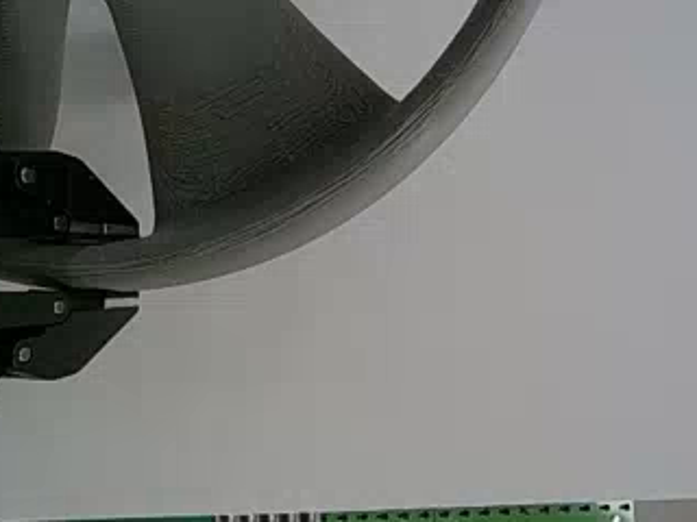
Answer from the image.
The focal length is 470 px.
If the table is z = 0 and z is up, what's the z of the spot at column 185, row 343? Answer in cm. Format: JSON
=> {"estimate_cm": 0.0}
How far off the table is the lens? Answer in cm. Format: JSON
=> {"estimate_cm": 29.0}
